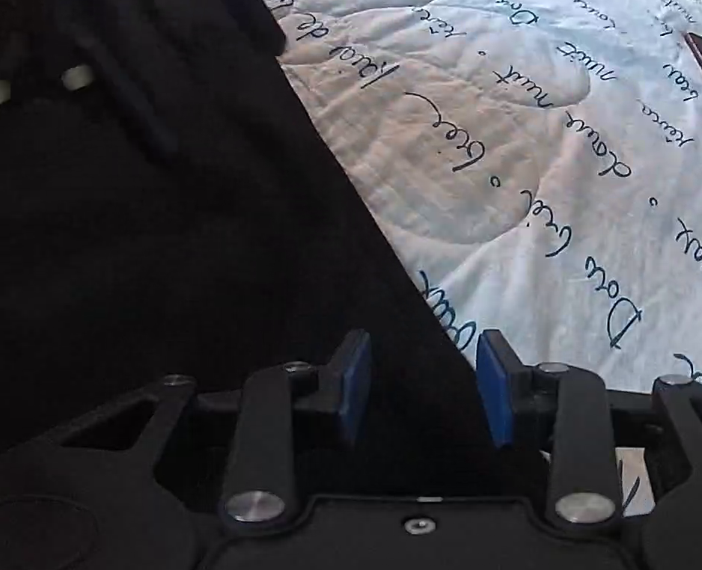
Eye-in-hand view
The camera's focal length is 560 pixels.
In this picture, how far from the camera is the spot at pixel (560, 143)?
25.5 cm

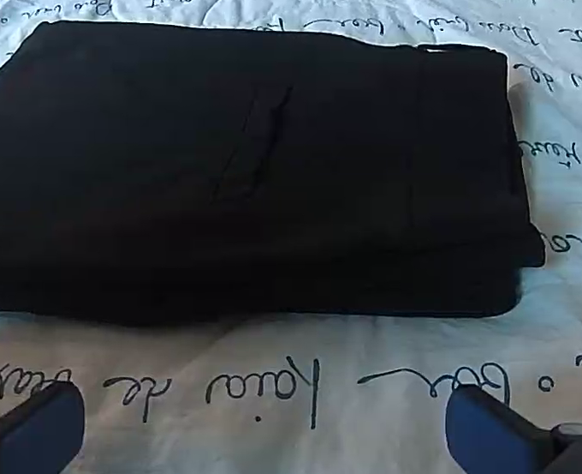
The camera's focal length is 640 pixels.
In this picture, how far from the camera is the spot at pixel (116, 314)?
21.9 cm

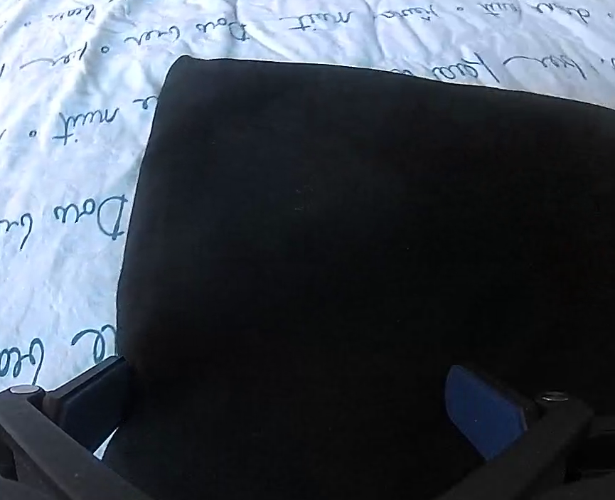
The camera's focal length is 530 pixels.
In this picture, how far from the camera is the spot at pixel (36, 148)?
24.0 cm

